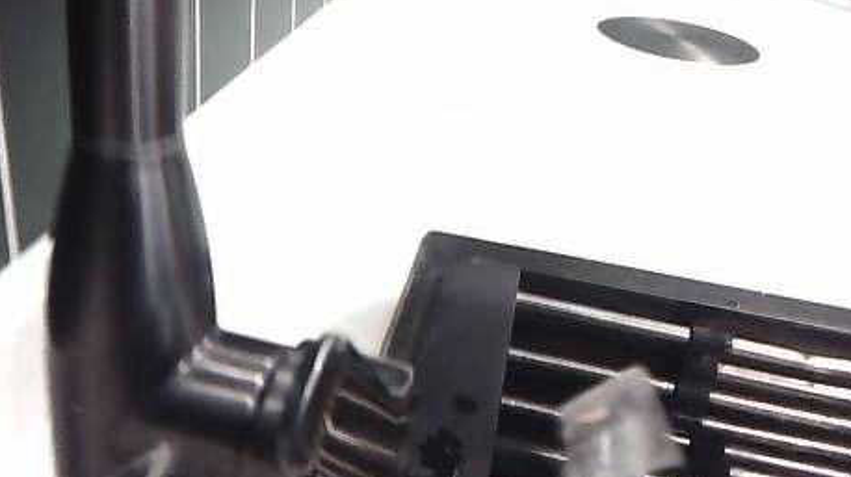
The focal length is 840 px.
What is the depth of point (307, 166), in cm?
51.9
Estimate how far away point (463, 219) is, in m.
0.48
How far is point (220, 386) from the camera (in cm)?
19.8
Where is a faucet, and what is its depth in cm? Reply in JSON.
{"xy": [179, 409], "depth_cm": 19.8}
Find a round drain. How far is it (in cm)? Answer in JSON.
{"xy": [662, 38], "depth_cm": 89.9}
